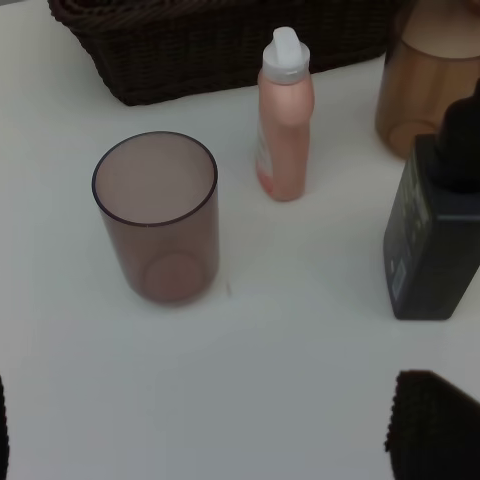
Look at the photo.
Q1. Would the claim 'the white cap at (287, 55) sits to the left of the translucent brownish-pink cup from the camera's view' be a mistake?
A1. yes

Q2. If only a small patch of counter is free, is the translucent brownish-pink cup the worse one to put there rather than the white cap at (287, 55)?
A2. yes

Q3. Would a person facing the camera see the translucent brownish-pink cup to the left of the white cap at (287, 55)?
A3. no

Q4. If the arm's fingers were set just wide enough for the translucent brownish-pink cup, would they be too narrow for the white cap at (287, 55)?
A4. no

